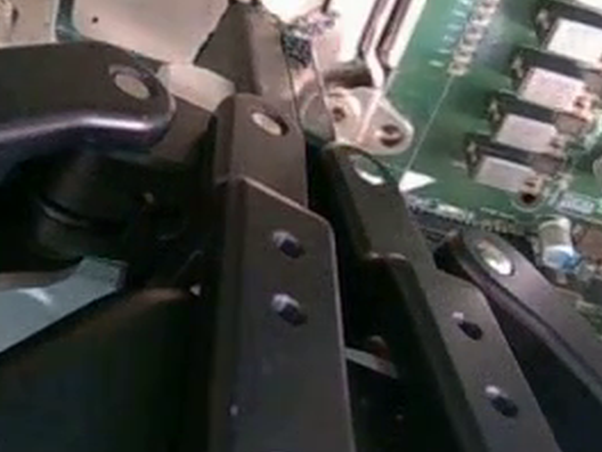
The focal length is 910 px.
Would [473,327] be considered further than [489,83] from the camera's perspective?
No

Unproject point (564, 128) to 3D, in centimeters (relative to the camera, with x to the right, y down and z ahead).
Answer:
(5.0, -1.9, 18.0)

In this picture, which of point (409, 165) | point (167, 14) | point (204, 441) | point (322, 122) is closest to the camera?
point (204, 441)

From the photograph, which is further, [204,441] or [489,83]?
[489,83]

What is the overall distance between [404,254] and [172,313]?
0.115 feet

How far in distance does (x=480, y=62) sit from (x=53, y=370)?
0.120 metres

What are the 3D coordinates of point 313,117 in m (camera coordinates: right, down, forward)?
(0.002, -0.016, 0.135)

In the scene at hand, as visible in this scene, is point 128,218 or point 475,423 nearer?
point 475,423

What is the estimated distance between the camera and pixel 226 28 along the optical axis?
15.3cm

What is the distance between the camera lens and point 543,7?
16.4cm

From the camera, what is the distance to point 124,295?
0.286 feet

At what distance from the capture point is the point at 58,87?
101mm

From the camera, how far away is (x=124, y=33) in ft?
0.543

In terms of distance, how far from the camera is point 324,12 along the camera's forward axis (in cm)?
16.0

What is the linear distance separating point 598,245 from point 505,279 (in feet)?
0.281

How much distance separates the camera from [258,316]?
8.1 cm

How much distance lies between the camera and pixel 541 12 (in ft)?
0.540

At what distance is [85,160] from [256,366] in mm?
42

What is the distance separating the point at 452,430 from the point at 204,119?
0.055 metres

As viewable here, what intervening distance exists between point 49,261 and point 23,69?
0.023 m

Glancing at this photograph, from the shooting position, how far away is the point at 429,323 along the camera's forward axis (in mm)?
95

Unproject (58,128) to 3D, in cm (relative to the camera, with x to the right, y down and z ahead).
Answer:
(-2.7, -1.1, 9.6)

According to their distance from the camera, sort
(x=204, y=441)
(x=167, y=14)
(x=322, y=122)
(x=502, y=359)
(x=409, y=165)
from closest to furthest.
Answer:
(x=204, y=441), (x=502, y=359), (x=322, y=122), (x=167, y=14), (x=409, y=165)
